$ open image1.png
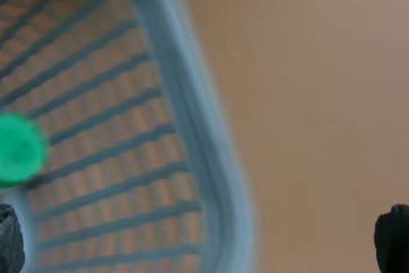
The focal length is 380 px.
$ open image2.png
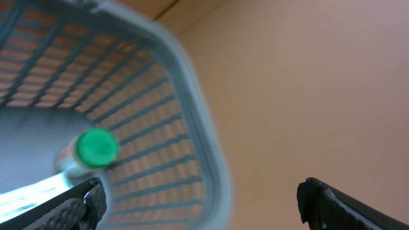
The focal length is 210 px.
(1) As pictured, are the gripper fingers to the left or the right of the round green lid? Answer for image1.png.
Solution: right
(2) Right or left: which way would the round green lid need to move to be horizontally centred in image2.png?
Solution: right
